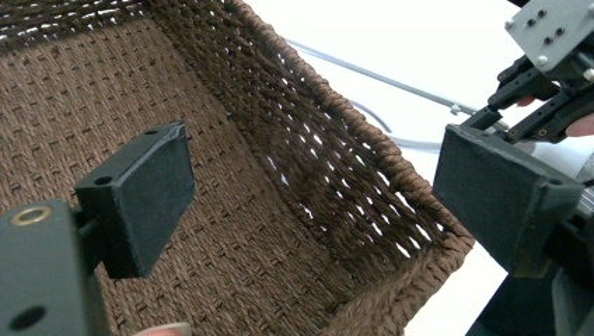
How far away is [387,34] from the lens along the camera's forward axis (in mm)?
405

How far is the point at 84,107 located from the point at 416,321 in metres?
0.316

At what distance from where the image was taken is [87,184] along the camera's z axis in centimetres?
6.6

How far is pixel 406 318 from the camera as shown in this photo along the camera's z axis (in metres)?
0.098

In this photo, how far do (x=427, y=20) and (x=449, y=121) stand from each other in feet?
0.660

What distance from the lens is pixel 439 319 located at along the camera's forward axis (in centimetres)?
21.5

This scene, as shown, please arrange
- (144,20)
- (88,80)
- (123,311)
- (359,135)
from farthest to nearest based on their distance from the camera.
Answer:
(144,20), (88,80), (123,311), (359,135)

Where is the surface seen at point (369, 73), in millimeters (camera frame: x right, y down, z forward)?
(84, -110, 353)

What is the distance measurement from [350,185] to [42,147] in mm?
238

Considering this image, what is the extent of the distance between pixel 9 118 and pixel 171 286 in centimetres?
19.6

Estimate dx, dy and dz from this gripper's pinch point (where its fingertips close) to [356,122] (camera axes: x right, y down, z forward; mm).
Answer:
(23, -17, 36)

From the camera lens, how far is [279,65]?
0.173 meters

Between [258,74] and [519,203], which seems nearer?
[519,203]

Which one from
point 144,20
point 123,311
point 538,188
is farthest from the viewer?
point 144,20

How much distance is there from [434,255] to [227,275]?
0.453 feet

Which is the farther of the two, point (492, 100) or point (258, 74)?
point (492, 100)

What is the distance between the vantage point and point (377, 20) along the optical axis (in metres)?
0.420

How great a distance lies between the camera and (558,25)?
209 mm

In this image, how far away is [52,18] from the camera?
11.51 inches

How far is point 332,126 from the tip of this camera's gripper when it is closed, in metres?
0.056

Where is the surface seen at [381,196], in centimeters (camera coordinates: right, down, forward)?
(4.2, 1.4, 15.1)

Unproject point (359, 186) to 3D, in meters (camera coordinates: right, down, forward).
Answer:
(0.033, 0.010, 0.163)

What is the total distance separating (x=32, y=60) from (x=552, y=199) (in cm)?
37.9

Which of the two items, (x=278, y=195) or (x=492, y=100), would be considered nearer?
(x=278, y=195)

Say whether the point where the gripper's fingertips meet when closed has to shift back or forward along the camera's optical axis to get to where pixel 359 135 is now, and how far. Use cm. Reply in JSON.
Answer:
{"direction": "forward", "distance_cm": 3.7}

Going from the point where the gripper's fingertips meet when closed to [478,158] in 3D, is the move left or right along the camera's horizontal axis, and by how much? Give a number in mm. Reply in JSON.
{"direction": "right", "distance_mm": 43}

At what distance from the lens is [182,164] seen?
94mm
